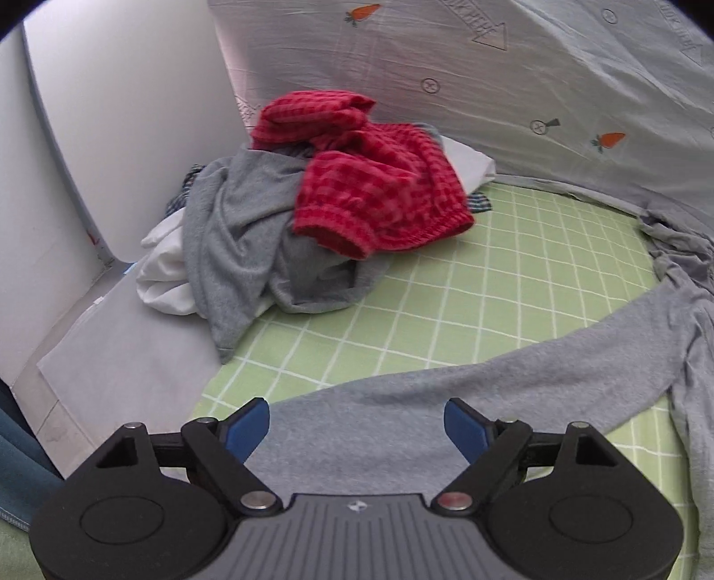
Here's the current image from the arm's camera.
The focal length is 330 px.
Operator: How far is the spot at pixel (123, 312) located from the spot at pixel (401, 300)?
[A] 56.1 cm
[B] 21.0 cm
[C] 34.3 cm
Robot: C
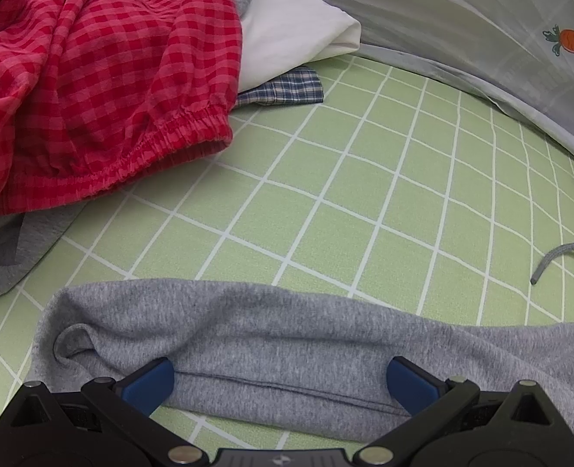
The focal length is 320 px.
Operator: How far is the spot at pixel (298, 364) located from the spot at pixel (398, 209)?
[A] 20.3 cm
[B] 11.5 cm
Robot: B
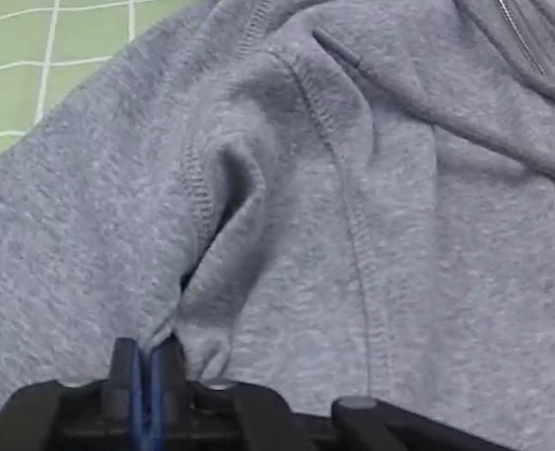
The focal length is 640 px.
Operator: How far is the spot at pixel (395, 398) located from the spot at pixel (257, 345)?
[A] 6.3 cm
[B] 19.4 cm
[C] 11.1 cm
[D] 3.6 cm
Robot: D
